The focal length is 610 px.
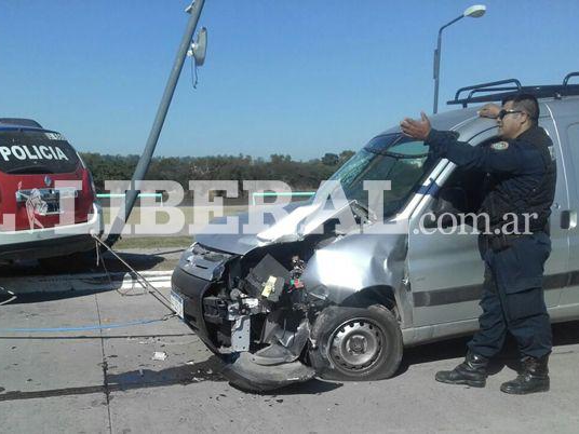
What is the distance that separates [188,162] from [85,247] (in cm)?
1566

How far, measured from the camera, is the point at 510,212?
4.16m

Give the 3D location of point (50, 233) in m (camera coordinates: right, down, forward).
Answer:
(-2.58, 0.18, 6.47)

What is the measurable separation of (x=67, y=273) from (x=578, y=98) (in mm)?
6435

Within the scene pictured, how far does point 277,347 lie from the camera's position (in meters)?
4.40

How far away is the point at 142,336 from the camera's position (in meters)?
5.57

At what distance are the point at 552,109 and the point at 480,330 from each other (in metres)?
1.80

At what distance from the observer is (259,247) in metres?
4.37

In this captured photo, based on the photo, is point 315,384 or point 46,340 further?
point 46,340

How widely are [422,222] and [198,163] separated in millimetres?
18611

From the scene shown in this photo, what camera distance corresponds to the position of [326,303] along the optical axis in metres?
4.23

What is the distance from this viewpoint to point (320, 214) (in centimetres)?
452

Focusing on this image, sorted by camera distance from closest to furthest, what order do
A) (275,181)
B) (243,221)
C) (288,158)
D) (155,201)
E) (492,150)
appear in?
(492,150)
(243,221)
(275,181)
(155,201)
(288,158)

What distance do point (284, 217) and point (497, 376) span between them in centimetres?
198

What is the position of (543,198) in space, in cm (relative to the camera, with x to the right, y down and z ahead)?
(168, -13, 417)

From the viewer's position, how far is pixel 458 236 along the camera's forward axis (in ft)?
14.5

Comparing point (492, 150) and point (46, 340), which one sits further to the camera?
point (46, 340)

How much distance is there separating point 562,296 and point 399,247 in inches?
55.6

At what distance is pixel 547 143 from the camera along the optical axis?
426 centimetres

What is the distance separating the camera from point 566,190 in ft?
15.4

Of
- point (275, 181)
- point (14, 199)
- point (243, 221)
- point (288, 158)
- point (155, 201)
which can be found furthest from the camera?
point (288, 158)

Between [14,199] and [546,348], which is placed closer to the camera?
[546,348]

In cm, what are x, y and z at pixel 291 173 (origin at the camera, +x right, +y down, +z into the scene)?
(4, -121, 1691)
